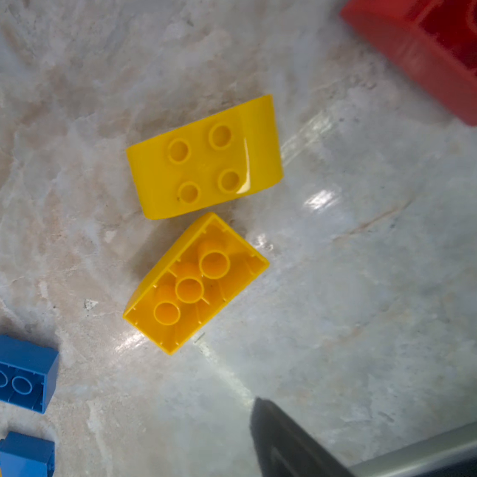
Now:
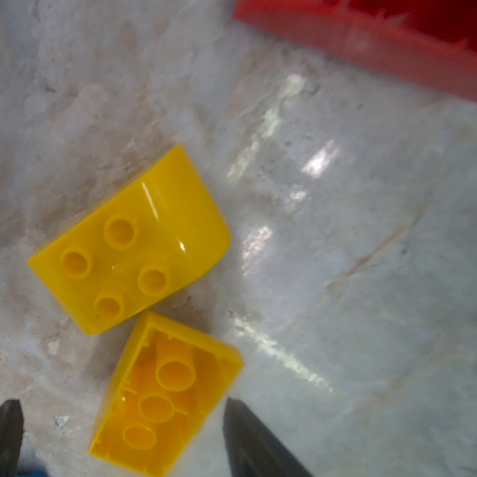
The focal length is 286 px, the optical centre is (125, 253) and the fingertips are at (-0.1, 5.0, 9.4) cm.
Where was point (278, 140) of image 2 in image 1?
[335, 115]
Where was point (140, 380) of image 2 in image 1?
[184, 265]
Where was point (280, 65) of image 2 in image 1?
[355, 61]
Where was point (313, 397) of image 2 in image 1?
[294, 329]
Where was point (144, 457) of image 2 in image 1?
[164, 331]
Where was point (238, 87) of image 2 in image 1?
[322, 67]
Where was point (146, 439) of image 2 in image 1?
[171, 316]
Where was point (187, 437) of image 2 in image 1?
[205, 319]
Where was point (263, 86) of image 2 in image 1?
[339, 73]
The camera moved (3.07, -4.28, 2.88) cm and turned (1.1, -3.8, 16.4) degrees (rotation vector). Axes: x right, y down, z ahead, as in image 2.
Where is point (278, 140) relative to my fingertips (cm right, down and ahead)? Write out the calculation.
Match in image 1: (335, 115)
Lens distortion: small
Without the rotation = (335, 115) rotated by (-1.1, 3.8, -16.4) degrees = (313, 57)
Disparity in y = 57 − 140 = -83 px
Pixels from centre = 57 − 253 = -196 px
Depth = (focal length × move down − pixels from centre × move ahead) ÷ disparity = (286 × (-4.28) − (-196) × 2.88) ÷ (-83) = (-1224.08 − (-564.48)) ÷ (-83) = -659.6 ÷ (-83) = 7.9 cm
Right of the camera ≈ 4.2 cm
Down from the camera ≈ -2.9 cm
Offset = (right, down, depth) − fingertips = (4.2, -2.9, 7.9) − (-0.1, 5.0, 9.4) = (4.3, -7.9, -1.5) cm
Is that point where the fingertips would close? no
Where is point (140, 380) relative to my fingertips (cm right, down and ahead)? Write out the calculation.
Match in image 1: (184, 265)
Lens distortion: small
Without the rotation = (184, 265) rotated by (-1.1, 3.8, -16.4) degrees = (206, 251)
Disparity in y = 251 − 380 = -129 px
Pixels from centre = 251 − 253 = -2 px
Depth = (focal length × move down − pixels from centre × move ahead) ÷ disparity = (286 × (-4.28) − (-2) × 2.88) ÷ (-129) = (-1224.08 − (-5.76)) ÷ (-129) = -1218.32 ÷ (-129) = 9.4 cm
Right of the camera ≈ 0.5 cm
Down from the camera ≈ 3.9 cm
Offset = (right, down, depth) − fingertips = (0.5, 3.9, 9.4) − (-0.1, 5.0, 9.4) = (0.6, -1.1, 0.0) cm
Is that point where the fingertips would close? maybe
